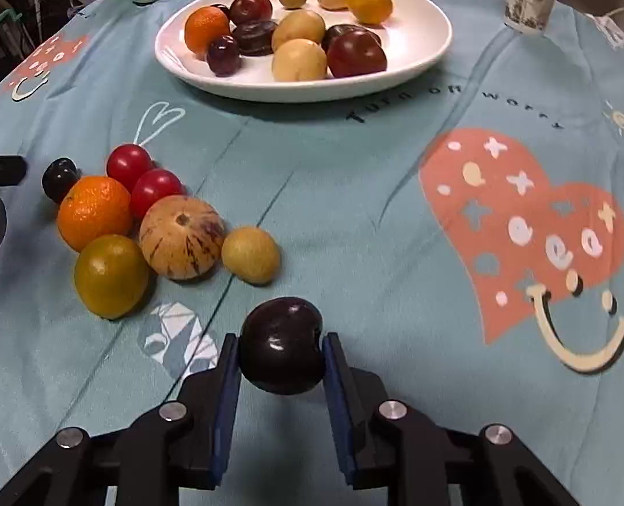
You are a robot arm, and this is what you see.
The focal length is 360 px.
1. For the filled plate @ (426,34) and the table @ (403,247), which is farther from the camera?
the filled plate
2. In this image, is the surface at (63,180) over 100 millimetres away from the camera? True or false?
true
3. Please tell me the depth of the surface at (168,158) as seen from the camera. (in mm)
210 millimetres
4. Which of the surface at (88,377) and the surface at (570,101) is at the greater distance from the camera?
the surface at (570,101)
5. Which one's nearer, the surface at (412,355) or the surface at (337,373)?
the surface at (337,373)
